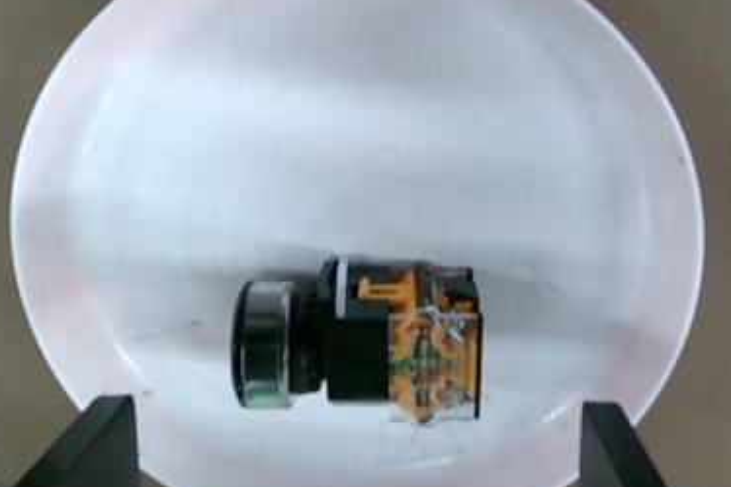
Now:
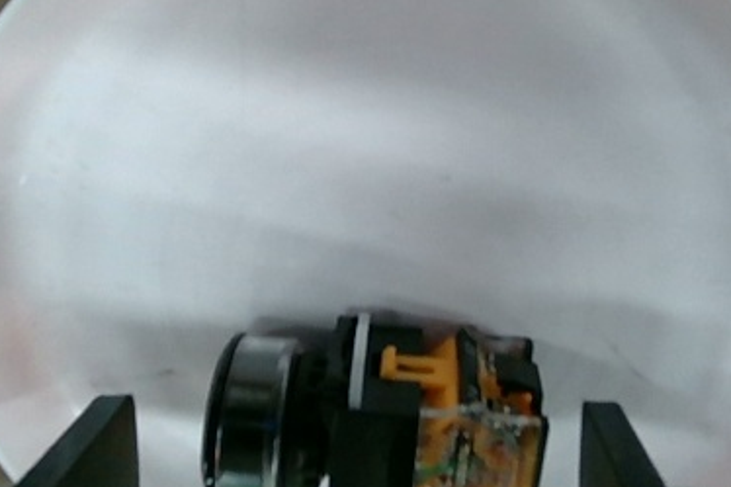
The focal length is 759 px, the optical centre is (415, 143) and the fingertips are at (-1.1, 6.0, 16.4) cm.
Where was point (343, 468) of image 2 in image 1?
[335, 367]
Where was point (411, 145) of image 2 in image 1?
[368, 127]
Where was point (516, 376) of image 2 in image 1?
[460, 290]
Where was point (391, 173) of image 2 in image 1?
[355, 148]
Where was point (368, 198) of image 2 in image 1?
[339, 168]
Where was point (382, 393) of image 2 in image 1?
[360, 308]
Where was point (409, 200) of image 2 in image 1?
[369, 167]
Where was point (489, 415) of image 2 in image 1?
[439, 315]
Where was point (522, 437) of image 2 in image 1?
[465, 328]
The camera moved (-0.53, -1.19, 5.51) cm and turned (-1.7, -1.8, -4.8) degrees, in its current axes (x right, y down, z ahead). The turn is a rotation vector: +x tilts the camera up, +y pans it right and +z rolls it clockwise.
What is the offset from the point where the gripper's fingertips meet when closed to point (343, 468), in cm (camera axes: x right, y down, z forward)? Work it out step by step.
Same point in image 1: (335, 367)
Lens distortion: small
With the camera's turn undone = (335, 367) rotated by (1.7, 1.8, 4.8) degrees = (342, 336)
Disparity in y = 336 − 468 = -132 px
Pixels from centre = 336 − 143 = 193 px
Depth = (focal length × move down − pixels from centre × move ahead) / disparity = (759 × (-1.19) − 193 × 5.51) / (-132) = (-903.21 − 1063.43) / (-132) = -1966.64 / (-132) = 14.9 cm
Right of the camera = (x − centre x) × depth / focal length = (343 − 415) × 14.9 / 759 = -1.4 cm
Down from the camera = (y − centre y) × depth / focal length = (468 − 143) × 14.9 / 759 = 6.4 cm
Offset = (right, down, depth) − fingertips = (-1.4, 6.4, 14.9) − (-1.1, 6.0, 16.4) = (-0.3, 0.4, -1.5) cm
Between the fingers? yes
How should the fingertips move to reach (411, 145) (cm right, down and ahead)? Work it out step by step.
Same point in image 1: (368, 127)
Lens distortion: small
With the camera's turn undone = (368, 127) rotated by (1.7, 1.8, 4.8) degrees = (394, 102)
Disparity in y = 102 − 145 = -43 px
Pixels from centre = 102 − 143 = -41 px
Depth = (focal length × move down − pixels from centre × move ahead) / disparity = (759 × (-1.19) − (-41) × 5.51) / (-43) = (-903.21 − (-225.91)) / (-43) = -677.3 / (-43) = 15.8 cm
Right of the camera = (x − centre x) × depth / focal length = (411 − 415) × 15.8 / 759 = -0.1 cm
Down from the camera = (y − centre y) × depth / focal length = (145 − 143) × 15.8 / 759 = 0.0 cm
Offset = (right, down, depth) − fingertips = (-0.1, 0.0, 15.8) − (-1.1, 6.0, 16.4) = (1.0, -6.0, -0.6) cm
Between the fingers? no
